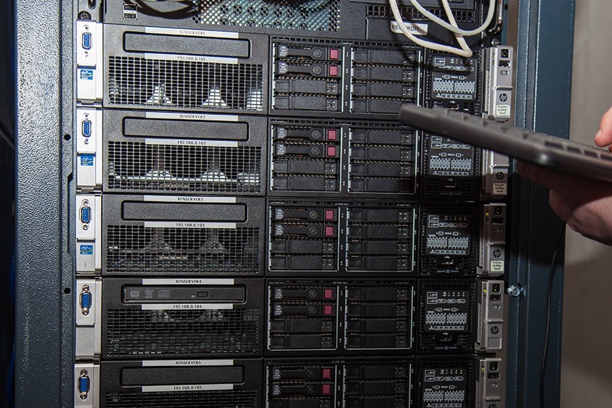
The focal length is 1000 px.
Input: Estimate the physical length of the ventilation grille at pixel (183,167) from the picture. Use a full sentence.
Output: Lengthwise, the ventilation grille at pixel (183,167) comes in at around 0.171 m.
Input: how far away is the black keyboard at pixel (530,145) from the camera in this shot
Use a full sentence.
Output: The black keyboard at pixel (530,145) sits 0.838 m from the camera.
